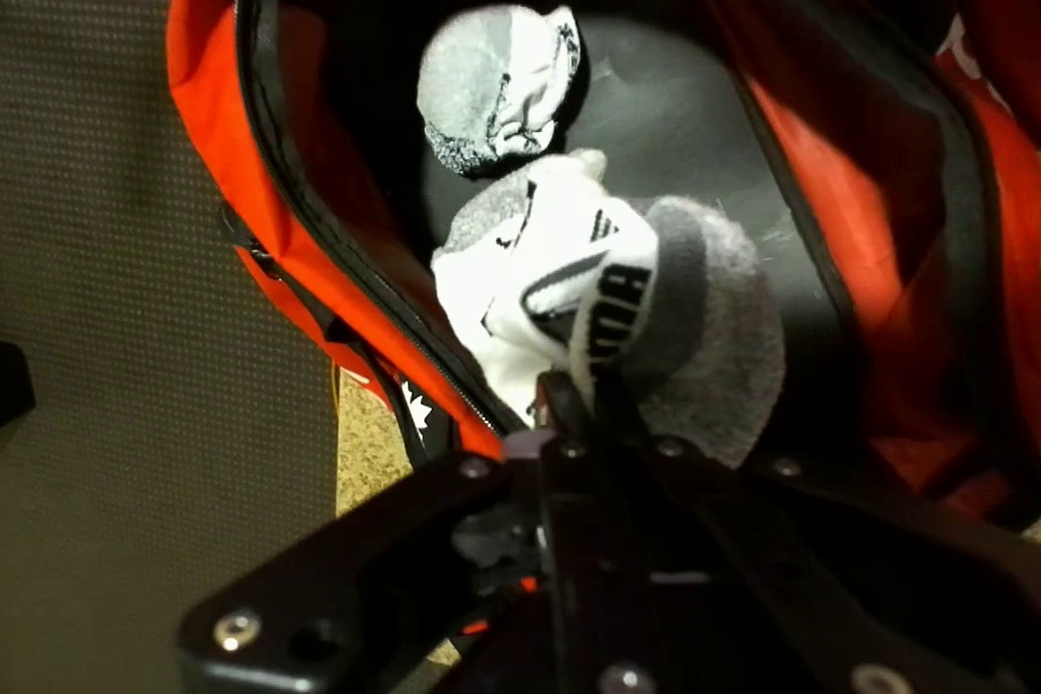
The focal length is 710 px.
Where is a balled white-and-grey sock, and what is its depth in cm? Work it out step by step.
Pixel: (499, 87)
Edge pixels: (417, 86), (566, 95)
Size in pixels = √((566 - 417)² + (95 - 86)²) = 149 px
True size ≈ 8.5 cm
Depth = focal length · true size / size in pixels = 710 · 8.5 / 149 = 40.5 cm
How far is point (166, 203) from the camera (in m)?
1.615
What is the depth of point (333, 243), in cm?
30.2
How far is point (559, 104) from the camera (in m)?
0.387
